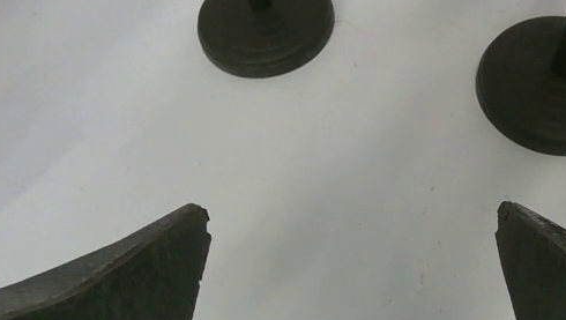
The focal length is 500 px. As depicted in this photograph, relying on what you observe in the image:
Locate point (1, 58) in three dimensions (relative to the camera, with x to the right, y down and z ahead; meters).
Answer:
(-0.240, -0.088, 0.464)

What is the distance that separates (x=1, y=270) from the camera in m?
0.362

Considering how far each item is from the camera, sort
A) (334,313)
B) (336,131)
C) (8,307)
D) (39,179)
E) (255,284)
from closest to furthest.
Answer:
(8,307) → (334,313) → (255,284) → (336,131) → (39,179)

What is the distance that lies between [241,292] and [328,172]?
9.5 cm

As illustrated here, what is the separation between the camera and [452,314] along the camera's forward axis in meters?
0.275

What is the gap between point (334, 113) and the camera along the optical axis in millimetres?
358

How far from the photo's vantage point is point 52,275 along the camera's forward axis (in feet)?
0.320

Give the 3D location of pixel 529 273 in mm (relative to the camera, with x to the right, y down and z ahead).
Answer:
(61, 28, 115)

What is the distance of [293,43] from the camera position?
1.266 feet

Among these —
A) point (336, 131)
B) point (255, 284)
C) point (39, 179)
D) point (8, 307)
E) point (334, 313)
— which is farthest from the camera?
point (39, 179)

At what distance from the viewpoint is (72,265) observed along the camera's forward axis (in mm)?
103

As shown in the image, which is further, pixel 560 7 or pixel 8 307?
pixel 560 7

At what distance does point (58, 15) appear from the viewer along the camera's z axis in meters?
0.475

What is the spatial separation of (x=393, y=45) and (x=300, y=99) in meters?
0.083

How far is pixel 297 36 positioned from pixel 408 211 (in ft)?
0.541

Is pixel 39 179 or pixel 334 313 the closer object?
pixel 334 313

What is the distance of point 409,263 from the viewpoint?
0.295 metres

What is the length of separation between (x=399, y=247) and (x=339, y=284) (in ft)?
0.142

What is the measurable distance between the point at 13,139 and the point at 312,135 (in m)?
0.237

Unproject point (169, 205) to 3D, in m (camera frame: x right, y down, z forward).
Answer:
(-0.076, 0.031, 0.355)

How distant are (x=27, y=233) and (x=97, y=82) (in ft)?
0.424

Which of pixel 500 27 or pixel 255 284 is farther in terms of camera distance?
pixel 500 27

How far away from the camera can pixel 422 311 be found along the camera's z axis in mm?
281
